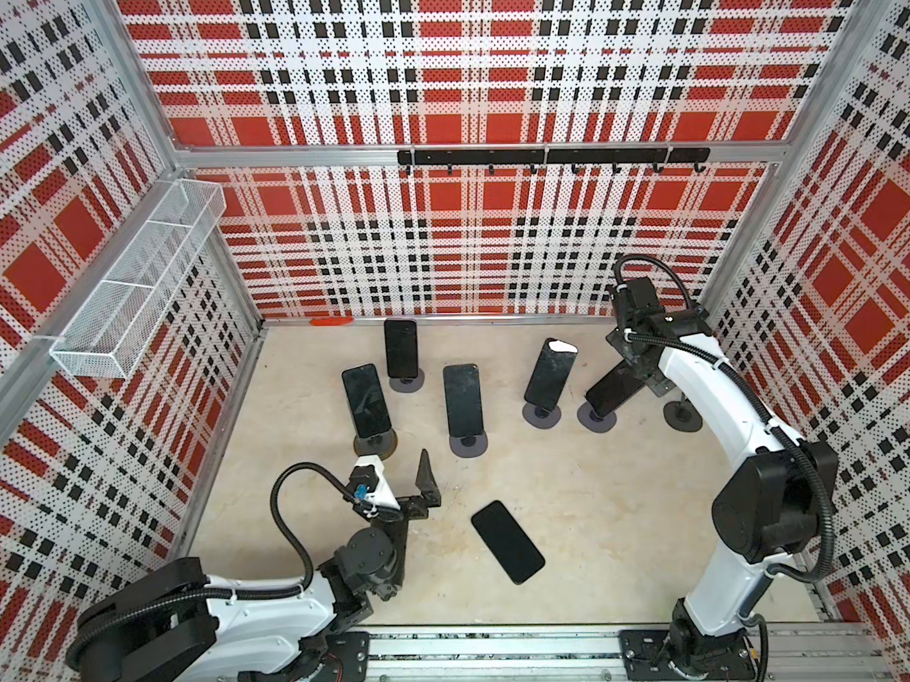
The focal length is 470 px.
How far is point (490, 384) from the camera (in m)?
1.101
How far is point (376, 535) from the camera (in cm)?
59.8
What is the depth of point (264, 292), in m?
1.202
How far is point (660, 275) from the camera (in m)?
1.178
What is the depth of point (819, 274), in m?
0.867
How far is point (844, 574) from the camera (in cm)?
82.2
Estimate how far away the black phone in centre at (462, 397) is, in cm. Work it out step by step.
Physical size ~ 13.7 cm
Edge pixels: (459, 363), (466, 431)
Size in pixels = sqrt((466 - 459)**2 + (431 - 363)**2) = 68 px
Depth = focal length * physical size / size in pixels = 470 * 13.7 / 68 = 94.7 cm
